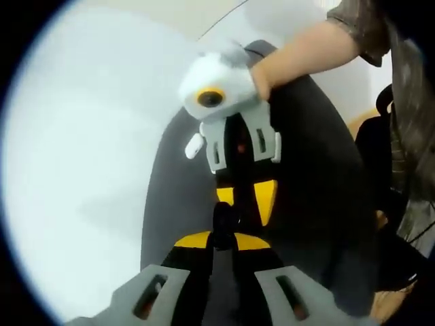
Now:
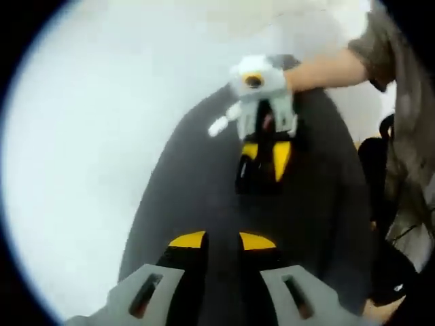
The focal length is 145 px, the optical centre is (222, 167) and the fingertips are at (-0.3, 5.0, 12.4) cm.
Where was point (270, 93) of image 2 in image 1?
[237, 107]
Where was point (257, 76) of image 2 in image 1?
[214, 90]
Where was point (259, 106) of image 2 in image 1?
[227, 125]
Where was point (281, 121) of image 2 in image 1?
[258, 144]
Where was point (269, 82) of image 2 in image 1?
[232, 94]
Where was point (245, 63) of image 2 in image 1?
[195, 74]
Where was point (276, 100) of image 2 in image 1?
[248, 112]
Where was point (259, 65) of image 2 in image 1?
[213, 73]
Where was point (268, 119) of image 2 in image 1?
[244, 138]
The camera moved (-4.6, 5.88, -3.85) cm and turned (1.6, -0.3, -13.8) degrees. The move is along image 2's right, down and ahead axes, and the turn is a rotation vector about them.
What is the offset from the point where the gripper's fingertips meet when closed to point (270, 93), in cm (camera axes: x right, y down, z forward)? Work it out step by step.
In image 1: (237, 107)
Lens distortion: too large to triangulate
Estimated depth ≈ 19.0 cm
Right of the camera ≈ 7.2 cm
Down from the camera ≈ -11.2 cm
Offset = (right, down, depth) - fingertips = (7.2, -11.2, 19.0) - (-0.3, 5.0, 12.4) = (7.5, -16.2, 6.6) cm
Would the fingertips close on that exact spot? no
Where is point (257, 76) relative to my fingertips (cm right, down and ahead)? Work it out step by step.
In image 1: (214, 90)
Lens distortion: too large to triangulate
Estimated depth ≈ 16.7 cm
Right of the camera ≈ 4.9 cm
Down from the camera ≈ -12.6 cm
Offset = (right, down, depth) - fingertips = (4.9, -12.6, 16.7) - (-0.3, 5.0, 12.4) = (5.2, -17.6, 4.3) cm
Would the fingertips close on that exact spot? no
